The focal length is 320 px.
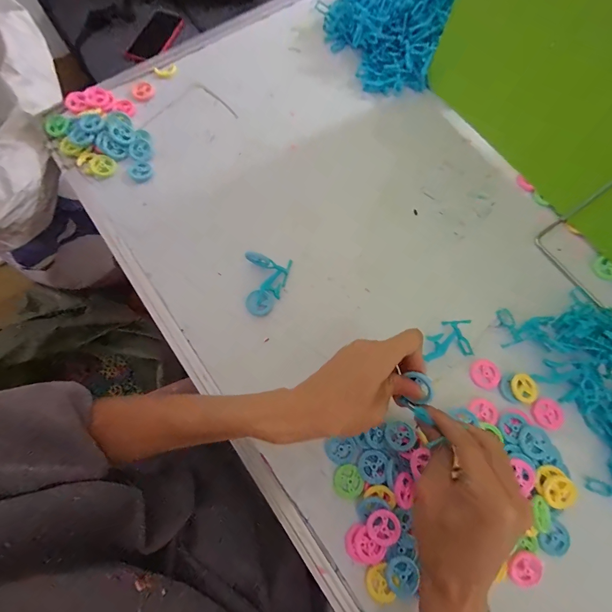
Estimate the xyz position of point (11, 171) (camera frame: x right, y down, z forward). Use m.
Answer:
(-0.365, -0.166, 0.392)

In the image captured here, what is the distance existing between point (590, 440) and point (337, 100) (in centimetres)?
51.7

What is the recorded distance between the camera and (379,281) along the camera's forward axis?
1.219ft

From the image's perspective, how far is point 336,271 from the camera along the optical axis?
0.379 m

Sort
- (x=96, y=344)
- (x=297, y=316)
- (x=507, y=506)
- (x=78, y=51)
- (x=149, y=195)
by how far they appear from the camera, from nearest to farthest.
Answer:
(x=507, y=506)
(x=297, y=316)
(x=149, y=195)
(x=96, y=344)
(x=78, y=51)

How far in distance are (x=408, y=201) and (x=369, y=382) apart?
267mm

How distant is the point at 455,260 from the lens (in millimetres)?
381

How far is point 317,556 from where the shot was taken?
29.5 centimetres

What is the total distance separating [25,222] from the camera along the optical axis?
0.423 metres

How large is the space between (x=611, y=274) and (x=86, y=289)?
2.925 feet

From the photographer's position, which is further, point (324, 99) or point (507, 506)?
point (324, 99)

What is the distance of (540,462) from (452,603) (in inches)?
6.58

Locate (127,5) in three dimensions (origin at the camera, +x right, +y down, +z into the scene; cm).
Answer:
(-45.7, -76.9, 81.0)

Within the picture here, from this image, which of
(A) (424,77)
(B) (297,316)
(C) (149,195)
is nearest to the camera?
(B) (297,316)

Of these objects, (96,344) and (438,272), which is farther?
(96,344)

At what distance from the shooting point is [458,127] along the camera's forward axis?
1.431 feet

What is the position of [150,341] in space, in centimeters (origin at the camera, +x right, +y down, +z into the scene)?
(-33.2, 7.5, 67.5)

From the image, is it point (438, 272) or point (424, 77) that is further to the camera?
point (424, 77)

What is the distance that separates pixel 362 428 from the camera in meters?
0.244

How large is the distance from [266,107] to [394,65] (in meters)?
0.187

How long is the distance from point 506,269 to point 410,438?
9.11 inches

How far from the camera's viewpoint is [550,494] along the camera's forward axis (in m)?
0.294

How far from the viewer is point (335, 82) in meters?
0.465
